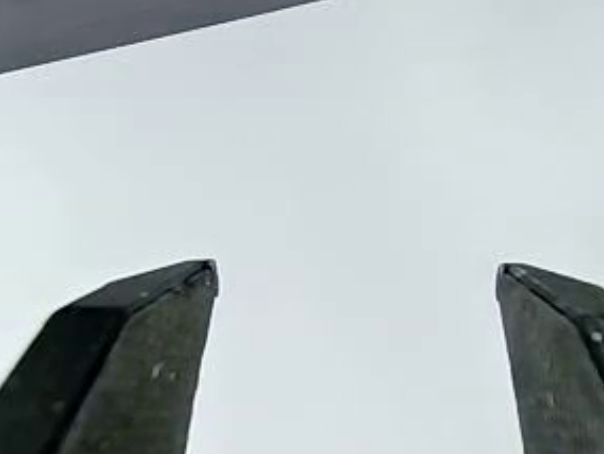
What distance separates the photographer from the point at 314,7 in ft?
1.250

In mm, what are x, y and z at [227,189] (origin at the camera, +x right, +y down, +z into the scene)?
(-30, -15, 271)

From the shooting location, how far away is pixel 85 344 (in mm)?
70

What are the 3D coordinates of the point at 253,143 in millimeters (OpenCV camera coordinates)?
(-21, -37, 293)

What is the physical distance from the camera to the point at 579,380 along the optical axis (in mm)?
65

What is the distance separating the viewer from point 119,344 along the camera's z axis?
0.071 m

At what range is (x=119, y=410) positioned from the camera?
0.229ft

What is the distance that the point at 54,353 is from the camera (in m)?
0.070

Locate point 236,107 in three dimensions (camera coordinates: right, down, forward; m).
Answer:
(-0.031, -0.057, 0.316)

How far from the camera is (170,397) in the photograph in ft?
0.279

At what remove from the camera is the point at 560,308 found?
2.85 inches

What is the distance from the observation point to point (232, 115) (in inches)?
12.26
